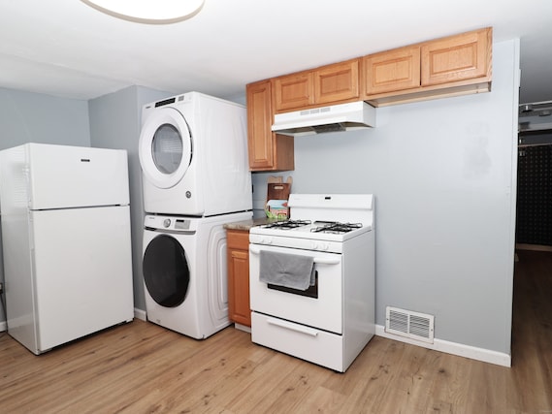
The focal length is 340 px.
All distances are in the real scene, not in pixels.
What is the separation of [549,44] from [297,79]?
168cm

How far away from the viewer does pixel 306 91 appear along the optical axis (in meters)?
2.68

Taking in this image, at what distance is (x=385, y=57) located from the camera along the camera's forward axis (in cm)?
233

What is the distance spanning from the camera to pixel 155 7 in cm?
128

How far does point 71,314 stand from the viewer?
8.62 ft

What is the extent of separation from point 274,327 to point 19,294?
204 centimetres

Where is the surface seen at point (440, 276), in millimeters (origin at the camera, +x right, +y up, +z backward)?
(1201, -510, -2539)

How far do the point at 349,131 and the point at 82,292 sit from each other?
253cm

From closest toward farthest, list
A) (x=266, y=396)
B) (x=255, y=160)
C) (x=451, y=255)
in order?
(x=266, y=396) < (x=451, y=255) < (x=255, y=160)

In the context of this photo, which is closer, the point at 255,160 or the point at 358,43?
the point at 358,43

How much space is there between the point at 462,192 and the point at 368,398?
4.88 feet

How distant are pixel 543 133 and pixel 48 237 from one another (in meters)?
7.13

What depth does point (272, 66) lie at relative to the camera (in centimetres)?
261

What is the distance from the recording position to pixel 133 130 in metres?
3.07

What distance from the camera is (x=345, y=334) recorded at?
224 centimetres

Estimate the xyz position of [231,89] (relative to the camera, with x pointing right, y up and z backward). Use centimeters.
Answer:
(-43, 112, -325)

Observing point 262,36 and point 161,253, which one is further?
point 161,253

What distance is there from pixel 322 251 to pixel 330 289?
25 centimetres

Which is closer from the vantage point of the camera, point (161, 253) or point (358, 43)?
point (358, 43)

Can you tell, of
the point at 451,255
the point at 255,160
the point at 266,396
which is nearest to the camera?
the point at 266,396

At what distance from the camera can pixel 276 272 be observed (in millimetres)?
2387

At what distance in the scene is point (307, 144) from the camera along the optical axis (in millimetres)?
3081

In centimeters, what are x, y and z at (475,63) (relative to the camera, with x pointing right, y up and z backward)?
(117, 84, -205)
